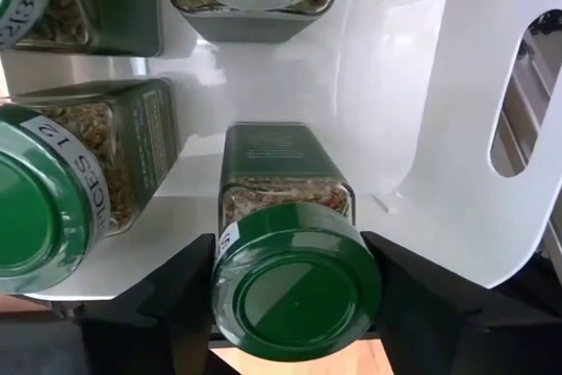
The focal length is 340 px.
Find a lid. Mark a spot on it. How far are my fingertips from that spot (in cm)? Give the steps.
Where the fingertips would meet: at (283, 250), depth ≈ 11.0 cm
Lid: at (297, 290), depth ≈ 7.7 cm
Forward = object depth - fingertip depth = 7.7 - 11.0 = -3.3 cm
Right of the fingertips ≈ 0.0 cm
Down from the fingertips ≈ 0.4 cm
Straight-line distance = √(forward² + right² + down²) = √((-3.3)² + 0.0² + 0.4²) = 3.3 cm
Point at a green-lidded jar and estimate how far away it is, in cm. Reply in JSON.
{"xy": [45, 166], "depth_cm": 7.3}
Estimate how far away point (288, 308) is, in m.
0.079
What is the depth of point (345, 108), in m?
0.178
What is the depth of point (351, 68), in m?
0.171
